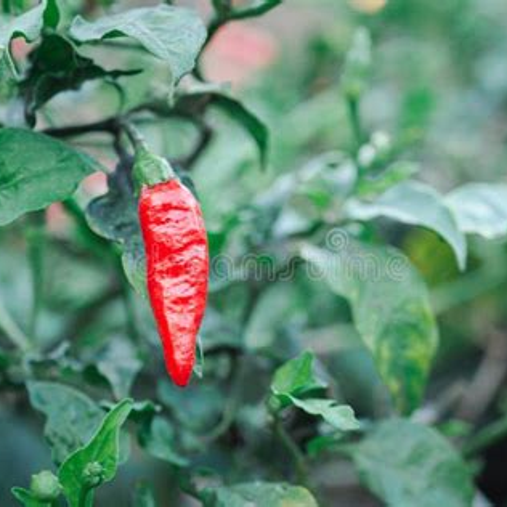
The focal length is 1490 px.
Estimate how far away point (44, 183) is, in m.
0.31
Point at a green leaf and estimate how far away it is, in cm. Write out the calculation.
Location: (385, 313)
Opposite edges: (348, 244), (422, 393)
Span in pixels = √((422 − 348)² + (393 − 244)²) = 166 px
Actual span ≈ 4.0 cm
Distance from the camera = focal length × actual span ÷ span in pixels = 1490 × 4.0 ÷ 166 = 35.9 cm
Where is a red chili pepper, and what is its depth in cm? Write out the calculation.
Location: (174, 265)
Opposite edges: (164, 161), (186, 384)
Span in pixels = √((186 − 164)² + (384 − 161)²) = 224 px
Actual span ≈ 4.5 cm
Distance from the camera = focal length × actual span ÷ span in pixels = 1490 × 4.5 ÷ 224 = 29.9 cm
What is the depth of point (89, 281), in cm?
48.3
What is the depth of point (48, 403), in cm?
32.2
